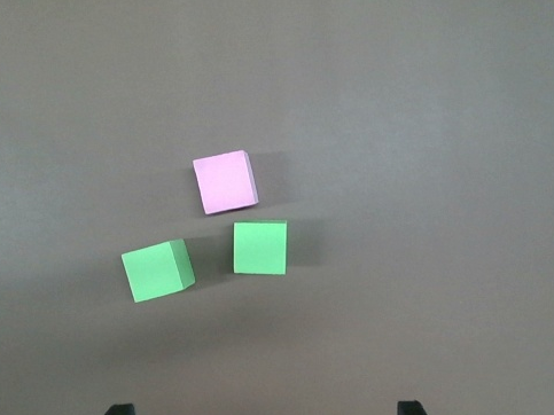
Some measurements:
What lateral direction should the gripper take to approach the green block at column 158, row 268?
Left

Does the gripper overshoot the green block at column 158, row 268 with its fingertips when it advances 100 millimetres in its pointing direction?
No

